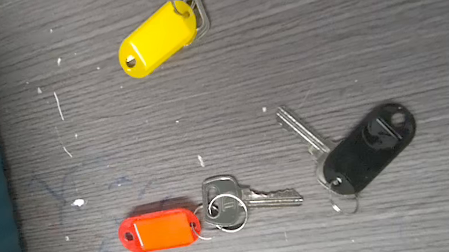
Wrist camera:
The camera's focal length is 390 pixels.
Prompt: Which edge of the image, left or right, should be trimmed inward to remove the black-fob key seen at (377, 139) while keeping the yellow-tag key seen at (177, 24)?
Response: right

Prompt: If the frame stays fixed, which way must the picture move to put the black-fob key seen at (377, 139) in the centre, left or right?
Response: left

